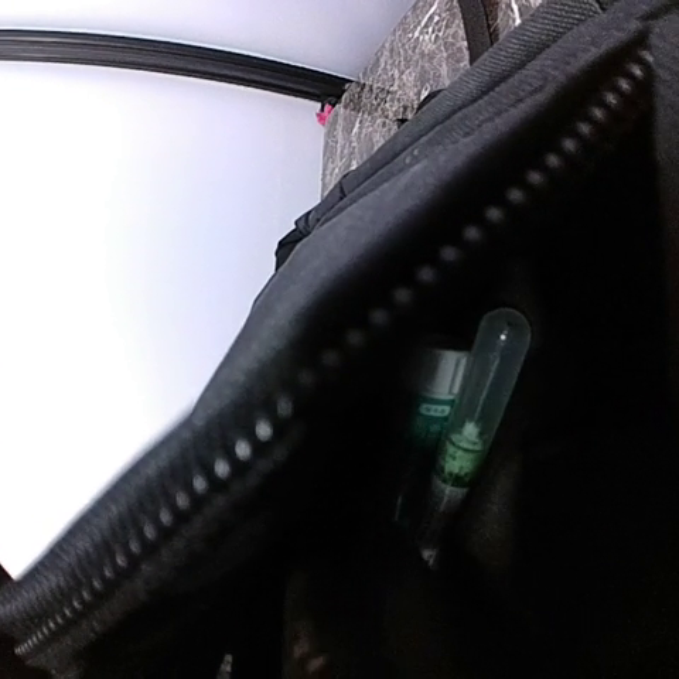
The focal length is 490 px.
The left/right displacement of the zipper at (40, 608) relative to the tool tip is 3 cm to the left.
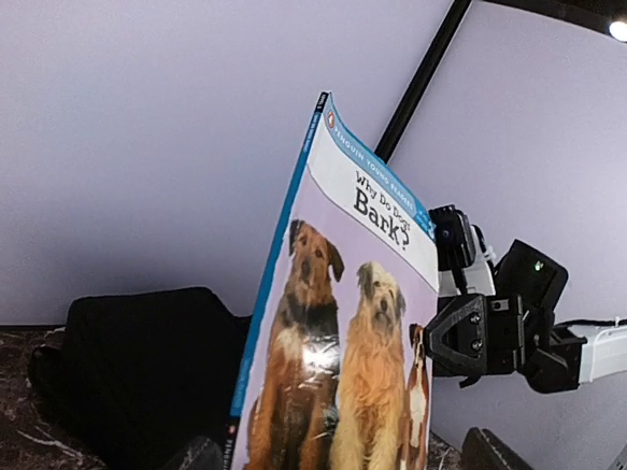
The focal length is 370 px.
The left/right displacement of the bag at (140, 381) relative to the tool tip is 22 cm to the left.
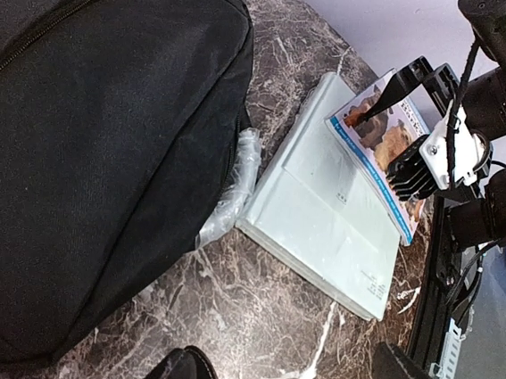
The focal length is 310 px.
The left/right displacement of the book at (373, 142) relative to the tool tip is 9 cm to the right.
